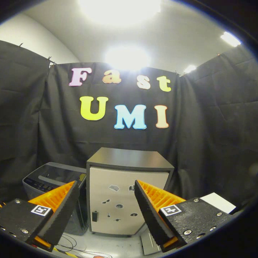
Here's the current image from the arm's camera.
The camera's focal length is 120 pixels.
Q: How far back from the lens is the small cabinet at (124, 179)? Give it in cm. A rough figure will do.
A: 47 cm
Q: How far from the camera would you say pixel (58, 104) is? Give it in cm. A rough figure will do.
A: 112 cm
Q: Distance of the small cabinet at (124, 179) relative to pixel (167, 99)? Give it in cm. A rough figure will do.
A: 125 cm
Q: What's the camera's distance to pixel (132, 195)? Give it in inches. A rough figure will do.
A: 19 in
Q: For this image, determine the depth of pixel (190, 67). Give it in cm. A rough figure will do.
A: 251 cm
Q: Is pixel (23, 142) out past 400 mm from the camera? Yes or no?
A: Yes
